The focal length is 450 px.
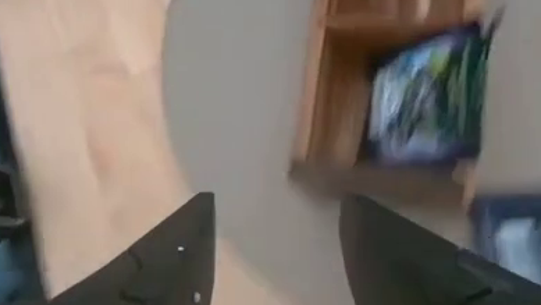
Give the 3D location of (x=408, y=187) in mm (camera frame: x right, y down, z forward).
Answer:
(59, 15, 202)

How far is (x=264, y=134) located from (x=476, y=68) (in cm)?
12.1

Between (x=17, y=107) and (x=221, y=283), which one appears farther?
(x=17, y=107)

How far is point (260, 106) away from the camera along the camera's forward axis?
10.86 inches

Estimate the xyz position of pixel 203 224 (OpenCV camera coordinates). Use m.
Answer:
(-0.013, 0.014, 0.085)

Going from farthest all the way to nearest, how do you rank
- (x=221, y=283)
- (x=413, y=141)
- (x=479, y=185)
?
(x=221, y=283) > (x=479, y=185) > (x=413, y=141)

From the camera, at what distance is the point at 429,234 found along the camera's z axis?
8.5 cm

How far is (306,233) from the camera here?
24.8cm

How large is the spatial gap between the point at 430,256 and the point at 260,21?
24.2cm

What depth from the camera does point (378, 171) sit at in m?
0.200

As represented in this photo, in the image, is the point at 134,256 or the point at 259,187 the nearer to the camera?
the point at 134,256

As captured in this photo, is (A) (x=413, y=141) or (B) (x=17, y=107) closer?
(A) (x=413, y=141)

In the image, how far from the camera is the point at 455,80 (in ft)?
0.635

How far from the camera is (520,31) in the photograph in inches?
9.74

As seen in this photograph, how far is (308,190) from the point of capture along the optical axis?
254mm

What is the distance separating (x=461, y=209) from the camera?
0.761ft

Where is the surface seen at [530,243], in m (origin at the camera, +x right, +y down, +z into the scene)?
(0.117, 0.041, 0.214)

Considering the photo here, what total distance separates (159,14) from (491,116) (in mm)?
224

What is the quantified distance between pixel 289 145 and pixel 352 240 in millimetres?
166

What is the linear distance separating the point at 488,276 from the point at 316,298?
0.583 ft

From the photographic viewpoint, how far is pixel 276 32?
0.943 feet

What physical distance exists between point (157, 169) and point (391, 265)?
22.2cm

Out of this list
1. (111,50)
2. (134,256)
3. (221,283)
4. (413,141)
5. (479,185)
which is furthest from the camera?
(111,50)
